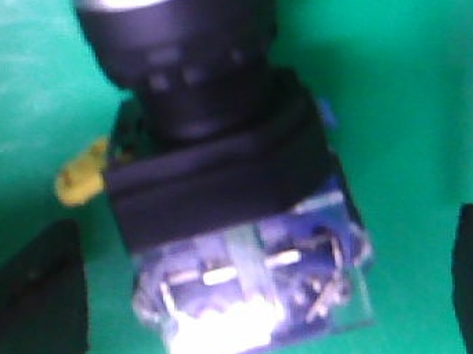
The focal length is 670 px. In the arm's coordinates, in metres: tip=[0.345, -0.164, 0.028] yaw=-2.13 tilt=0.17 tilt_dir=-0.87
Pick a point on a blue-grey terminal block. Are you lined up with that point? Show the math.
Blue-grey terminal block: at (256, 297)
Spot straight below the gripper: (277, 266)
Gap right in the image ≈ -0.004 m
Gap up in the image ≈ 0.000 m
Image right, in the arm's axes = (cos(yaw), sin(yaw)) = (cos(-2.13), sin(-2.13)) = (-0.531, -0.848)
Image up, in the arm's axes = (-sin(yaw), cos(yaw)) = (0.848, -0.531)
Move = gap right × image right + gap up × image up = -0.004 × (-0.531, -0.848) + 0.000 × (0.848, -0.531) = (0.002, 0.003) m
New position = tip + move = (0.345, -0.164) + (0.002, 0.003) = (0.347, -0.161) m
Length of the move = √(0.002² + 0.003²) = 0.004 m
Lined up (within 0.02 m)? 0.004 < 0.02, so yes
